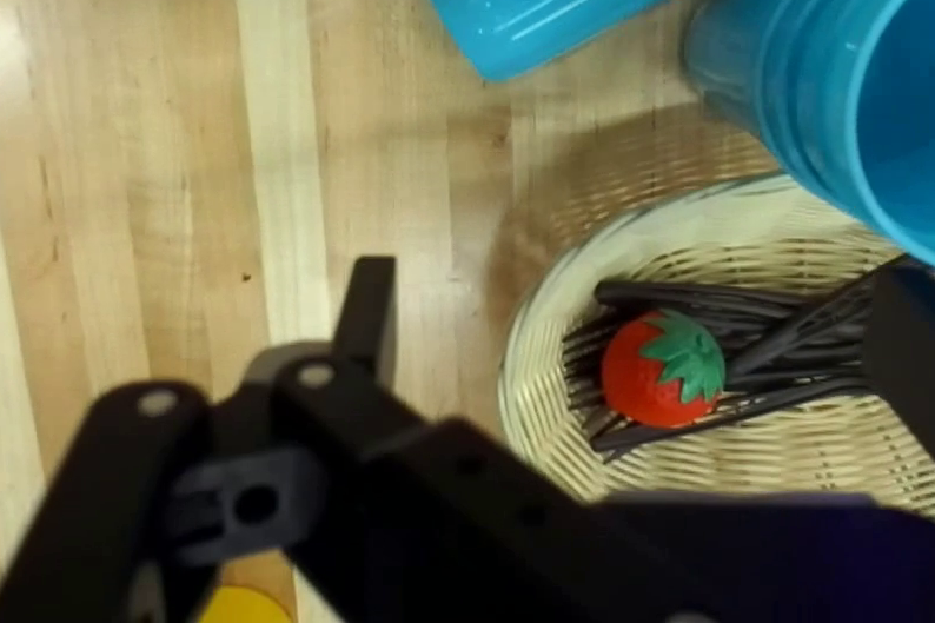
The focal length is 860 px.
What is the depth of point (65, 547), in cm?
8.2
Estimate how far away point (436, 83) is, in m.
0.344
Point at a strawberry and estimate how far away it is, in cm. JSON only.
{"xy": [662, 359], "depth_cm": 32.1}
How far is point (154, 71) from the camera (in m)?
0.340
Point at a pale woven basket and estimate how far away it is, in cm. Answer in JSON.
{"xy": [751, 232], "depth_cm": 35.2}
